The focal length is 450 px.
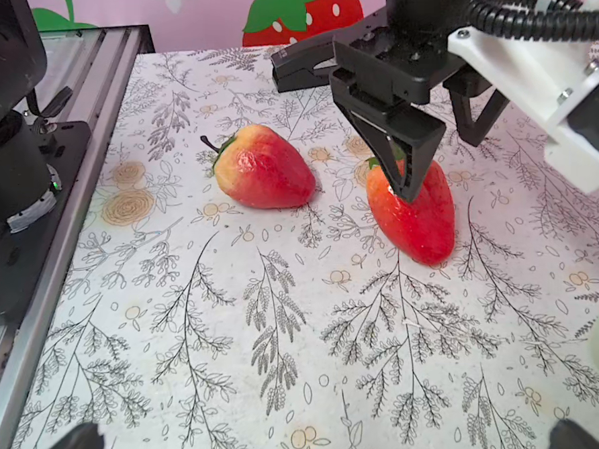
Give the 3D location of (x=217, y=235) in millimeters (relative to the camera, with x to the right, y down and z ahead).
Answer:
(-59, 6, 338)

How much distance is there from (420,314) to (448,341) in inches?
0.89

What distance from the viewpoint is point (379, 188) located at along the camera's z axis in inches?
12.20

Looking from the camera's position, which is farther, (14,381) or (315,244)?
(315,244)

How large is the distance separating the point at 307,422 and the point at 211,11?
0.495m

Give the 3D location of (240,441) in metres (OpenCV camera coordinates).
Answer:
(-0.030, 0.104, 0.243)

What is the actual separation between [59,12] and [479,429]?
61.2cm

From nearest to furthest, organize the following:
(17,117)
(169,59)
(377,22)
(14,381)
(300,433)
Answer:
1. (377,22)
2. (300,433)
3. (14,381)
4. (17,117)
5. (169,59)

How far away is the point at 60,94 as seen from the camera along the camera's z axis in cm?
43.0

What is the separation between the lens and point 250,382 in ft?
0.865

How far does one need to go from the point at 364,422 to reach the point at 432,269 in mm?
111

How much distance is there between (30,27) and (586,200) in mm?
408

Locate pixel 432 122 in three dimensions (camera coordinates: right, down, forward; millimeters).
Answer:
(65, -47, 212)

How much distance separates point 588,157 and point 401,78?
0.080m

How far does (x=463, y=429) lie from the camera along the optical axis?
0.240 m

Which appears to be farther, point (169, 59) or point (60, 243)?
point (169, 59)

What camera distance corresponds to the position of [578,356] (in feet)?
0.860

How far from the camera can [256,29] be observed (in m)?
0.591

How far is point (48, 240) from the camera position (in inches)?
13.14

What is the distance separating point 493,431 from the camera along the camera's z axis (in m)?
0.238

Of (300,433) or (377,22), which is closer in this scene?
(377,22)

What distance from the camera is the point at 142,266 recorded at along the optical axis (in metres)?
0.322

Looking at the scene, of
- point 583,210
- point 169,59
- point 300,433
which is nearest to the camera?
point 300,433
